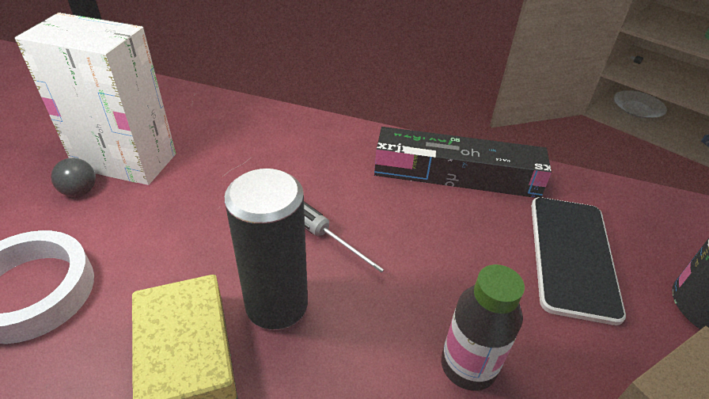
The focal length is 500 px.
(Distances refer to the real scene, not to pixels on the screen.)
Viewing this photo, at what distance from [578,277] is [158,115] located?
44.4 centimetres

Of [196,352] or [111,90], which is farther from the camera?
[111,90]

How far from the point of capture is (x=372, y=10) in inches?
97.06

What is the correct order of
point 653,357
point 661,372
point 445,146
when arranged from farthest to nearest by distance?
point 445,146
point 653,357
point 661,372

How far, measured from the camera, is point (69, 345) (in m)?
0.393

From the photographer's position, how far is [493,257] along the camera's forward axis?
47.7cm

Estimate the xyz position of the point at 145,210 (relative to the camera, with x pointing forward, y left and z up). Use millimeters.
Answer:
(504, 212, -12)

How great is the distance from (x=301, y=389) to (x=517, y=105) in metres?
1.550

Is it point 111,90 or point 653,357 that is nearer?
point 653,357

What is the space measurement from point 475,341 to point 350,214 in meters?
0.211

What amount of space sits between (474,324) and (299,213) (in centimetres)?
13.8

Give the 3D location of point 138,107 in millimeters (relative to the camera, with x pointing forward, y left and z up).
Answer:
(486, 211, 90)

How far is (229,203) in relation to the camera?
32.7cm

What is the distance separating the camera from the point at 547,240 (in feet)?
1.591

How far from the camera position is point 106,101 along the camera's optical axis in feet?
1.525

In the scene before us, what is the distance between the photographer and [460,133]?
1.730 m

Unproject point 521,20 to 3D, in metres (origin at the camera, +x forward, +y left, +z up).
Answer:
(1.492, -0.500, 0.538)

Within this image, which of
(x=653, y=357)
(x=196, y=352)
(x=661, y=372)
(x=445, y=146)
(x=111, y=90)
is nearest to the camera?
(x=661, y=372)

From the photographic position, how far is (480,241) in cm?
49.1

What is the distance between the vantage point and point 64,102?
0.480m

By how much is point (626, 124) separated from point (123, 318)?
6.057ft

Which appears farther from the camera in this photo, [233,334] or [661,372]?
[233,334]

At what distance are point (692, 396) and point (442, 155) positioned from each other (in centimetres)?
30.3
